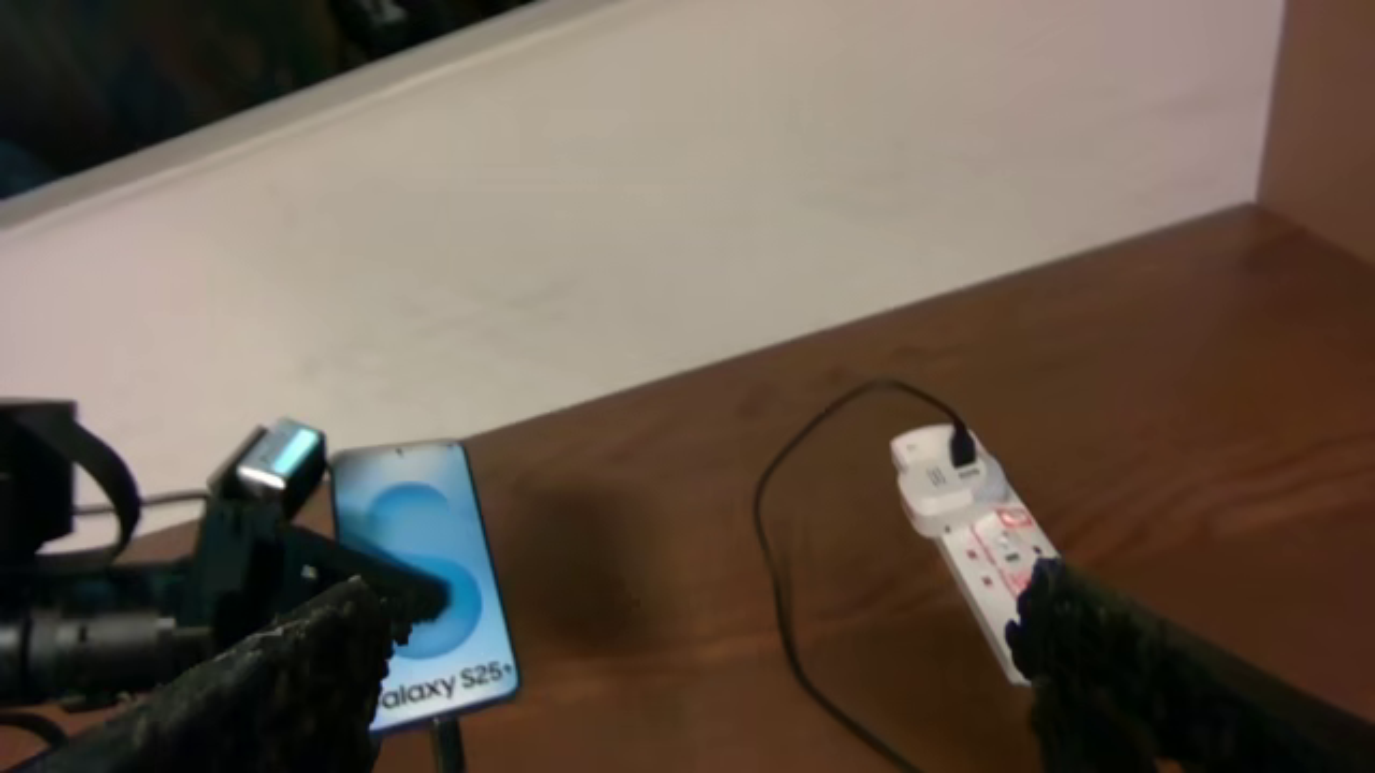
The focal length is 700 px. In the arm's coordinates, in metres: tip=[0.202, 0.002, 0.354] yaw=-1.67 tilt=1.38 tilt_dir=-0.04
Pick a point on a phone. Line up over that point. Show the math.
Phone: pixel (409, 514)
Where the gripper would land: below the picture
Offset right in the picture ≈ -0.203 m
Offset up in the picture ≈ 0.209 m
Picture right, in the arm's axes = (cos(yaw), sin(yaw)) = (cos(-1.67), sin(-1.67)) = (-0.099, -0.995)
Picture up, in the arm's axes = (-sin(yaw), cos(yaw)) = (0.995, -0.099)
Move = offset right * picture right + offset up * picture up = -0.203 * (-0.099, -0.995) + 0.209 * (0.995, -0.099) = (0.228, 0.181) m
Target = tip + move = (0.202, 0.002) + (0.228, 0.181) = (0.430, 0.183) m
Distance to move = sqrt(0.228^2 + 0.181^2) = 0.291 m
Lined up to begin with (within 0.02 m)? 0.291 >= 0.02, so no
